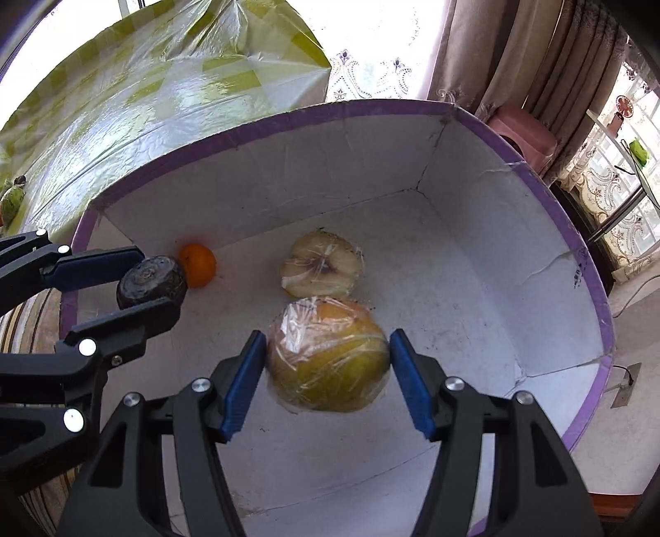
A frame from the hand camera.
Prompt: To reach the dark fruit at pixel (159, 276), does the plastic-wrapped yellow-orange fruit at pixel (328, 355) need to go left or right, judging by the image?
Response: left

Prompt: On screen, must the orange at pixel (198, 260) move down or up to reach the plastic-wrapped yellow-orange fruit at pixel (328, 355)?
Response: down

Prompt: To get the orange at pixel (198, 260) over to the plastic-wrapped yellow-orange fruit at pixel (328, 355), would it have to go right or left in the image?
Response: right

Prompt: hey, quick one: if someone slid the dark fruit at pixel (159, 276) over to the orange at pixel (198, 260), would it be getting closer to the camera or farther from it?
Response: farther

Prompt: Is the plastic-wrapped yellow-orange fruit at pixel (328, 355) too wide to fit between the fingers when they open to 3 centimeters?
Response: yes

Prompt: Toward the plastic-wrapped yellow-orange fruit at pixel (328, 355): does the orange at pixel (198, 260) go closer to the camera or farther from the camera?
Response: closer

